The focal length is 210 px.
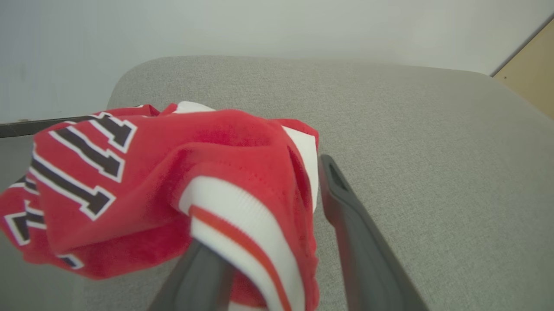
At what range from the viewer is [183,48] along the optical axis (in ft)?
1.547

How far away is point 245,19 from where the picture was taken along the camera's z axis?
0.440 meters

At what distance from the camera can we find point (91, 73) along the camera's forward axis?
0.452m

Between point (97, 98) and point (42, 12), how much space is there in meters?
0.180

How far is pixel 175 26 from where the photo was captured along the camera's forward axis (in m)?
0.454

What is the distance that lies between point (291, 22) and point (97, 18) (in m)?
0.378

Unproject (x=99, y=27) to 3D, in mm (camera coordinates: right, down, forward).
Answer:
(-338, -242, 393)

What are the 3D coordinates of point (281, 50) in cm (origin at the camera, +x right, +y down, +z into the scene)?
(1.1, -23.1, 47.6)

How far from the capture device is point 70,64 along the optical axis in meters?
0.430

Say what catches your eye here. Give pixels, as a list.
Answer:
- jersey [130, 186]

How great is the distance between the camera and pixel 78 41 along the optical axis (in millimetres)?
401

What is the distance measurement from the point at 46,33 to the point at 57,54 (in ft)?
0.133

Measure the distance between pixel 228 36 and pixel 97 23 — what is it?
0.807 ft

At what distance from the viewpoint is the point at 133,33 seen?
0.420m

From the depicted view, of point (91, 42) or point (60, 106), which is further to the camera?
point (60, 106)

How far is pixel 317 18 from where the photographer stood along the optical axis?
472 millimetres

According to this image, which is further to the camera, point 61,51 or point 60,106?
point 60,106
